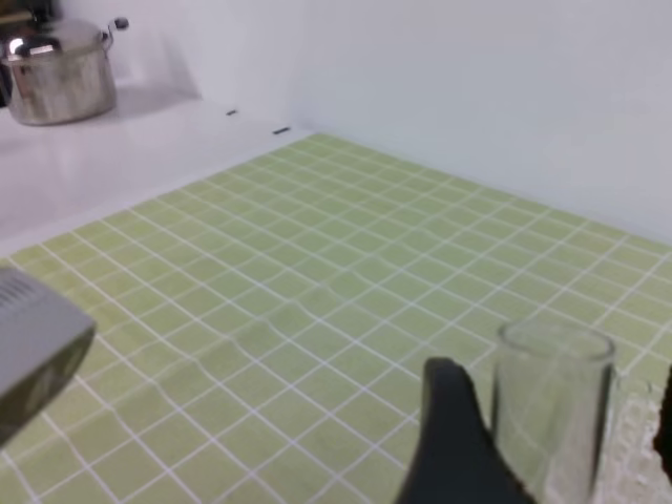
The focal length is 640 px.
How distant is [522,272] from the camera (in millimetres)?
650

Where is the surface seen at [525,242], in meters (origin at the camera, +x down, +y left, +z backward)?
(-0.031, -0.220, -0.702)

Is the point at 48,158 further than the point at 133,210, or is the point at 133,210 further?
the point at 48,158

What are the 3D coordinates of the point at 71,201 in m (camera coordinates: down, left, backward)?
(-0.091, 0.334, -0.849)

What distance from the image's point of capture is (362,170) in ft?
2.924

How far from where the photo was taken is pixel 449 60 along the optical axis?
2.595 ft

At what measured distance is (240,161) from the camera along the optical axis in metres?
0.944

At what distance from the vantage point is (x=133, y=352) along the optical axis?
22.46 inches

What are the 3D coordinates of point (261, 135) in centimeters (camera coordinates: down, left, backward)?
(-21.7, 10.2, -103.6)

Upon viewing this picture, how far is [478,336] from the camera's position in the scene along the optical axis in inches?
22.30

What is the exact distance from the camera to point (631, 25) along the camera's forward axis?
24.64 inches

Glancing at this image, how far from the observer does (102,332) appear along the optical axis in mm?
597

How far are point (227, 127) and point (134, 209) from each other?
311mm

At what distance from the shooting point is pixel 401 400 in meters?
0.503

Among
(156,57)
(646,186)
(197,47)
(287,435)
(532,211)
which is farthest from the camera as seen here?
(156,57)

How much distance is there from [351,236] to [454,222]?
0.407 ft

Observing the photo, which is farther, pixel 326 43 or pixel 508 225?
pixel 326 43

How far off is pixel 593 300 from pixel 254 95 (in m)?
0.704

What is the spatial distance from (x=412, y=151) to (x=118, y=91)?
686 mm

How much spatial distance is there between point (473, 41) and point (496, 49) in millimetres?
33

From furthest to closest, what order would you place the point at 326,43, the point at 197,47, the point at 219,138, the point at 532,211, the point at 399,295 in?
the point at 197,47, the point at 219,138, the point at 326,43, the point at 532,211, the point at 399,295

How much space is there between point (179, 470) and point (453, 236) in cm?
40.6

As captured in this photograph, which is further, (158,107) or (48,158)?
(158,107)
